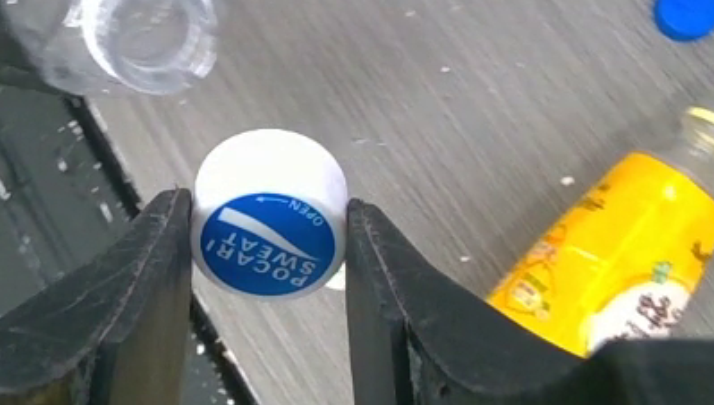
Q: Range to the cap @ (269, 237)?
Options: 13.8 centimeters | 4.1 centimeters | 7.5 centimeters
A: 13.8 centimeters
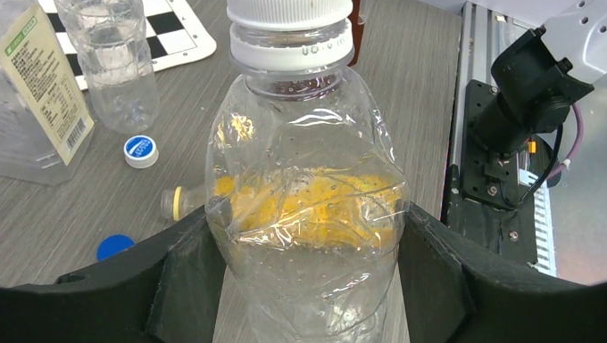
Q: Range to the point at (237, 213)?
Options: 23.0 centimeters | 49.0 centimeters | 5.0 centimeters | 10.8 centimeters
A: 10.8 centimeters
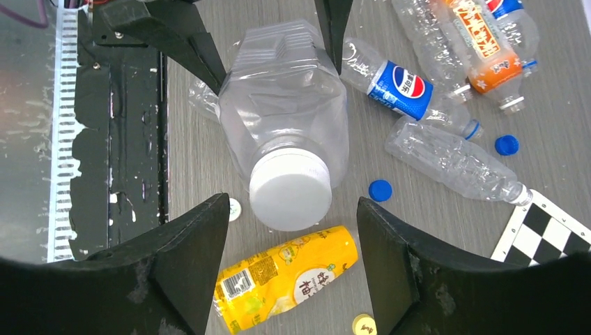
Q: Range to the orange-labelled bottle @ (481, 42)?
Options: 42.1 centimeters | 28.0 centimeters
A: 42.1 centimeters
